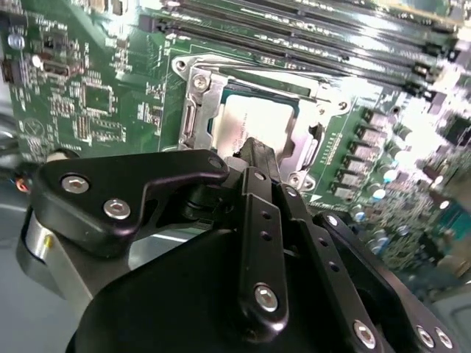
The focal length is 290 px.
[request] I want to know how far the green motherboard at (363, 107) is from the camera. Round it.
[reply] From the viewpoint of this photo, the green motherboard at (363, 107) is 17 cm away.
